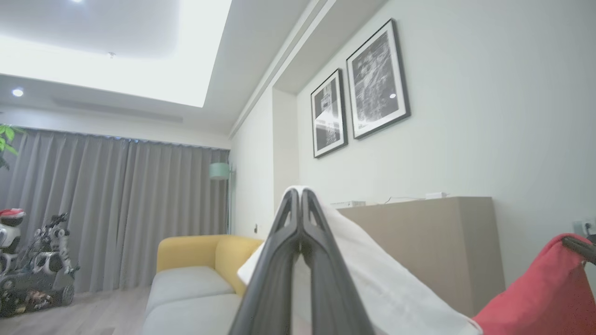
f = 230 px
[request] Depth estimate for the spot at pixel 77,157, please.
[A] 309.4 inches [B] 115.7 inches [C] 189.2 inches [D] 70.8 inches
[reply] [B] 115.7 inches
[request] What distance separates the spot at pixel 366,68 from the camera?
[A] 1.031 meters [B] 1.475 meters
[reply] [B] 1.475 meters
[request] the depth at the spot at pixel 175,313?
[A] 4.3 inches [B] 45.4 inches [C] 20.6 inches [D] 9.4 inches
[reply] [B] 45.4 inches
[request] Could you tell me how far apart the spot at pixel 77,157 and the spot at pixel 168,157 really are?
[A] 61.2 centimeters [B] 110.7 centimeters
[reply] [B] 110.7 centimeters
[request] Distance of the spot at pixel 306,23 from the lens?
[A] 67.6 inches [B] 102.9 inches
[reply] [A] 67.6 inches
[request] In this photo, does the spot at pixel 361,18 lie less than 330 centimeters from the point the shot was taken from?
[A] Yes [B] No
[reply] [A] Yes
